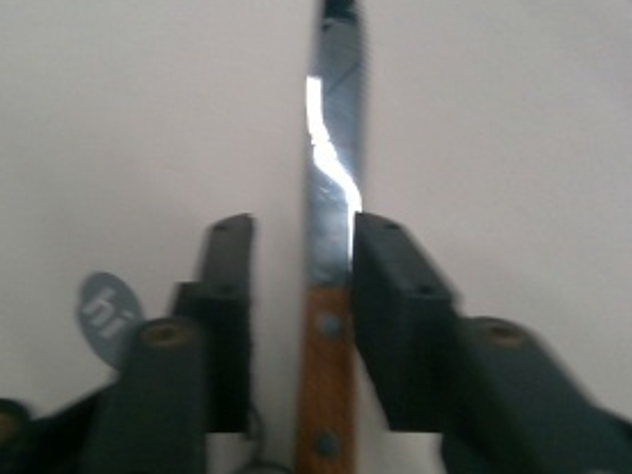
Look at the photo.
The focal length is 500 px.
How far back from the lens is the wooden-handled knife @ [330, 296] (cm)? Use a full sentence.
In this image, the depth of the wooden-handled knife @ [330, 296] is roughly 12.0 centimeters.
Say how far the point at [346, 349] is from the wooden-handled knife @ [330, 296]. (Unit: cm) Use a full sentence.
The direct distance between the point at [346, 349] and the wooden-handled knife @ [330, 296] works out to 1.3 centimeters.
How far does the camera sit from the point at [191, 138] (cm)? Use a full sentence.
The camera is separated from the point at [191, 138] by 14.9 centimeters.
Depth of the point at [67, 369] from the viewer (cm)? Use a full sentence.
The camera is separated from the point at [67, 369] by 13.5 centimeters.
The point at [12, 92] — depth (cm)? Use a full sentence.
The camera is separated from the point at [12, 92] by 15.3 centimeters.
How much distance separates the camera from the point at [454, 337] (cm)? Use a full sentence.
From the viewpoint of this photo, the point at [454, 337] is 7.3 centimeters away.
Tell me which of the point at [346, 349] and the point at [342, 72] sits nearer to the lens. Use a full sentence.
In the comparison between the point at [346, 349] and the point at [342, 72], the closer to the camera is the point at [346, 349].
